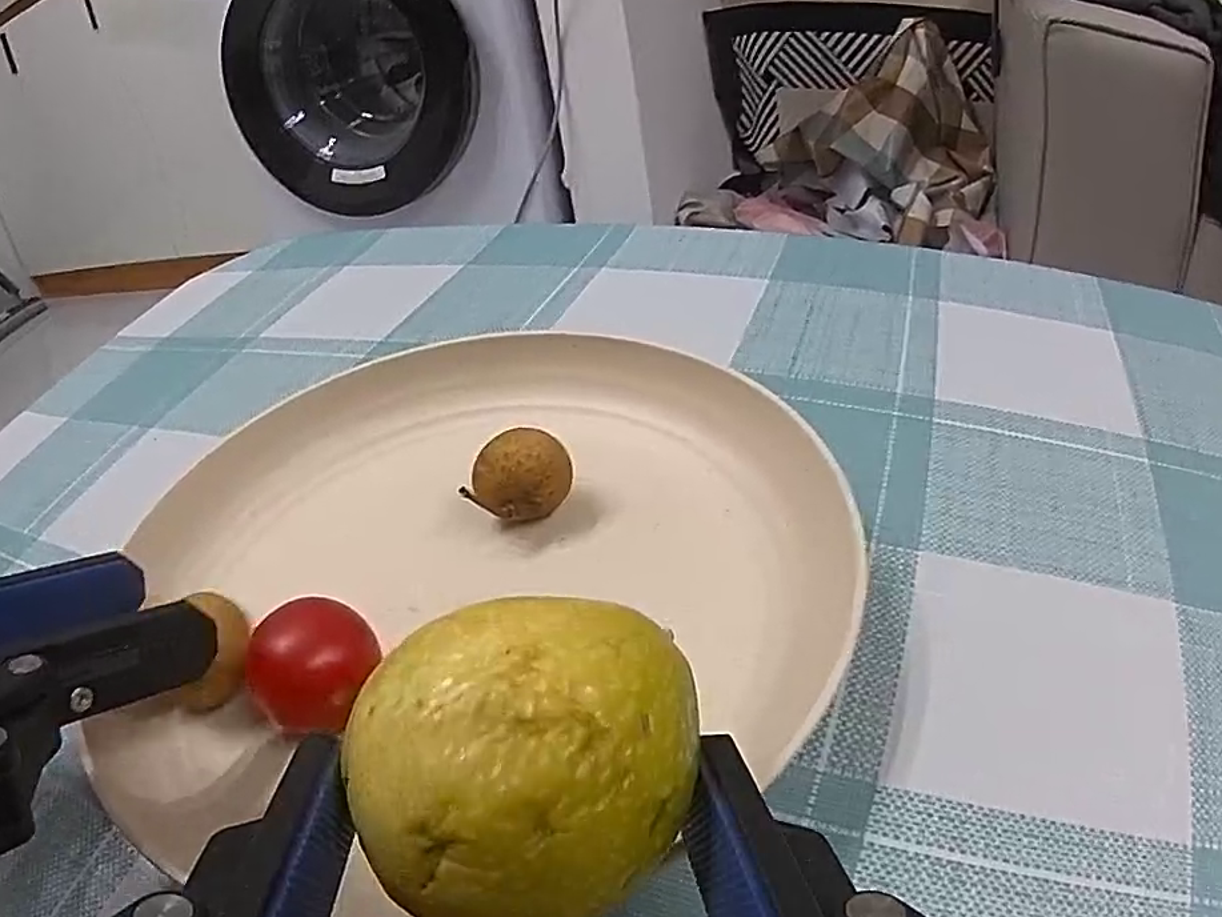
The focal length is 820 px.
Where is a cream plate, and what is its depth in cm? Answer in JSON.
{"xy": [705, 512], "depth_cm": 21.5}
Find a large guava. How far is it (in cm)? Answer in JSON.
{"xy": [520, 747], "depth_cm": 9.4}
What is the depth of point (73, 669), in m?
0.14
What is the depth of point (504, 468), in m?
0.21
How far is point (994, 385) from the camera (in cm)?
24.3
